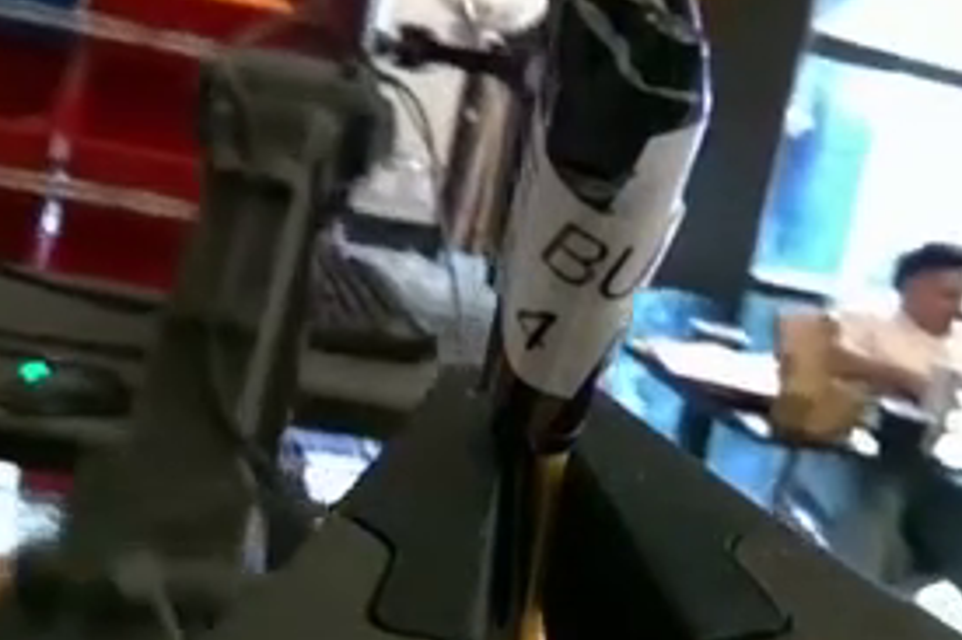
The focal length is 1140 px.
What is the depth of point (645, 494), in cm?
7.6
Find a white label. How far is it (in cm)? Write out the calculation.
Location: (585, 246)
Opposite edges: (513, 231), (655, 269)
Span in the image = sqrt((655 - 513)**2 + (269 - 231)**2) = 147 px
Real span ~ 1.0 cm
Depth = focal length * real span / span in the image = 1140 * 1.0 / 147 = 7.8 cm
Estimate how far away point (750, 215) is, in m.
3.507
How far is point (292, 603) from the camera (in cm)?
6.2
